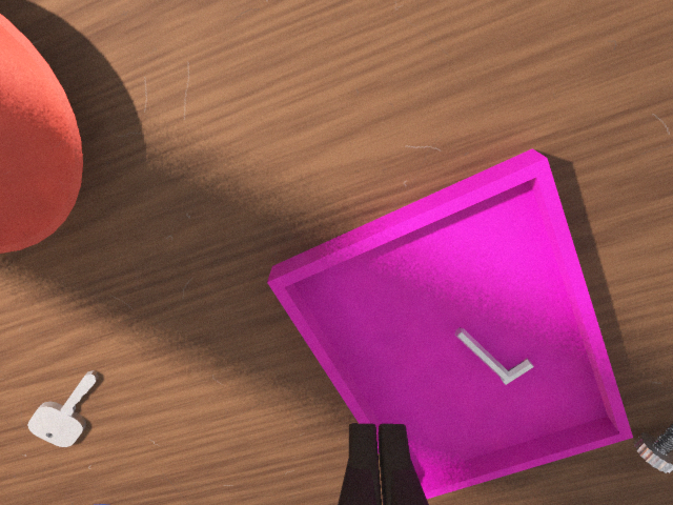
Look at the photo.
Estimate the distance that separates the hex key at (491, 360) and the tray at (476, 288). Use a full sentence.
The straight-line distance between the hex key at (491, 360) and the tray at (476, 288) is 3.8cm.

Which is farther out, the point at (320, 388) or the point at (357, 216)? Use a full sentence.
Of the point at (320, 388) and the point at (357, 216), the one farther from the camera is the point at (320, 388).

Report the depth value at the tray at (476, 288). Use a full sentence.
Judging by eye, the tray at (476, 288) is 20.1cm from the camera.

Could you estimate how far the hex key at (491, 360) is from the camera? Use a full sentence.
From the lens, the hex key at (491, 360) is about 21.3cm away.

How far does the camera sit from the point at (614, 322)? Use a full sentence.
The estimated depth of the point at (614, 322) from the camera is 21.1cm.

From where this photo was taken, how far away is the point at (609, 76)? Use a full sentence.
The camera depth at the point at (609, 76) is 16.5cm.

